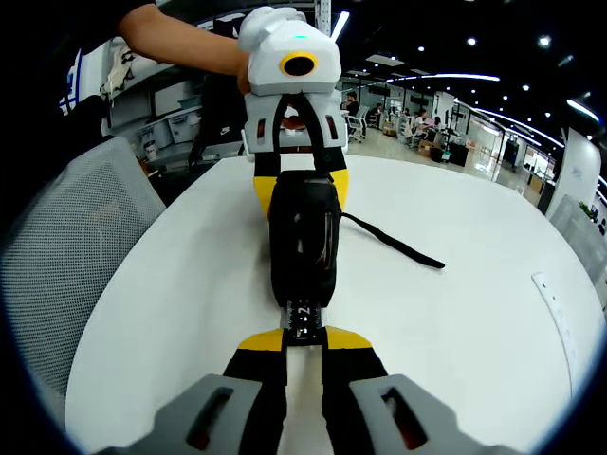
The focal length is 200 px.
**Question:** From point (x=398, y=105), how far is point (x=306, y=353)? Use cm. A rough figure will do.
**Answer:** 633 cm

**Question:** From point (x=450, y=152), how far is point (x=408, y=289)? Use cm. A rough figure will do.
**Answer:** 480 cm

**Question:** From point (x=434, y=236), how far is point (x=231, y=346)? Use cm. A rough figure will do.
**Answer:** 26 cm

